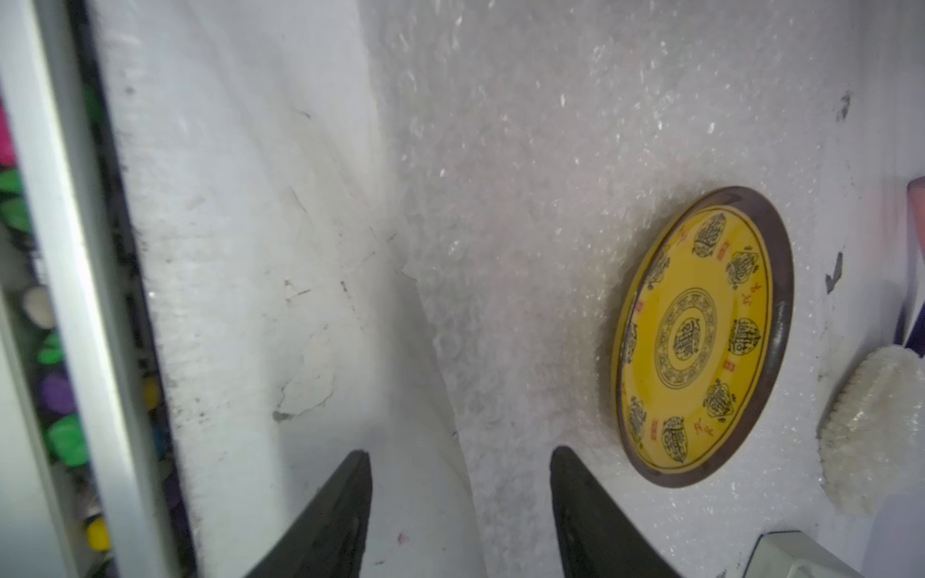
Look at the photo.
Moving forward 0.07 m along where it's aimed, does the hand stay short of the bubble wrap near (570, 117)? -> Yes
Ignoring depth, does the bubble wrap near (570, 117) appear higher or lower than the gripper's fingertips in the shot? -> In the shot, the bubble wrap near (570, 117) appears higher than the gripper's fingertips.
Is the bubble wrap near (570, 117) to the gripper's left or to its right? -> For the bubble wrap near (570, 117), it's right.
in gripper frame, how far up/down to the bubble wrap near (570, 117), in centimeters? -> Move the gripper 8.7 cm up.
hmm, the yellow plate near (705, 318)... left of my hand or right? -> Looks like right.
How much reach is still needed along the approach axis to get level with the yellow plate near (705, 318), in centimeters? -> The yellow plate near (705, 318) is 10.6 cm ahead.
